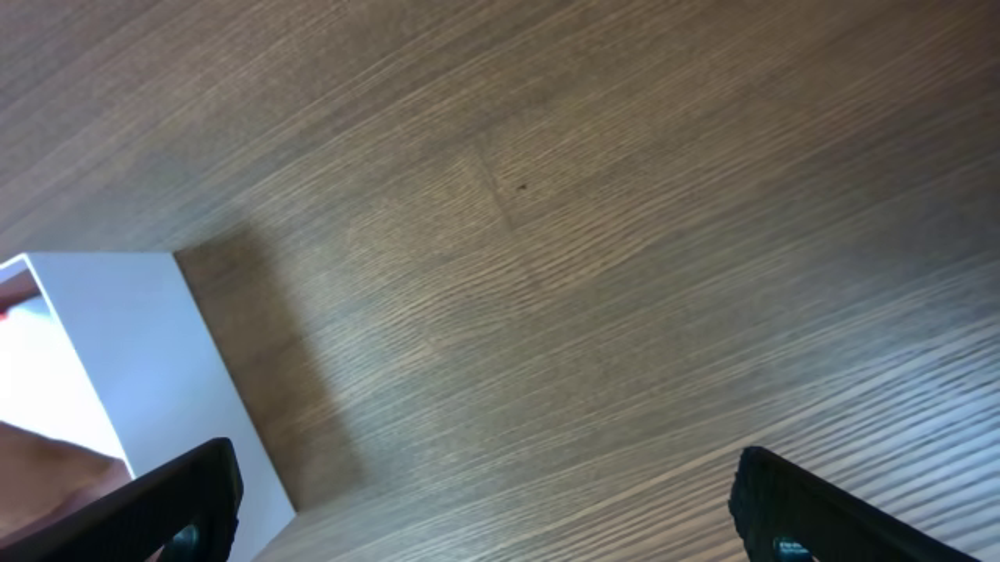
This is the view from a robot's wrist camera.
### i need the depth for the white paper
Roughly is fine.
The depth is 27 centimetres.

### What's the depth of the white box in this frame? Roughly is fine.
It's 27 centimetres away.

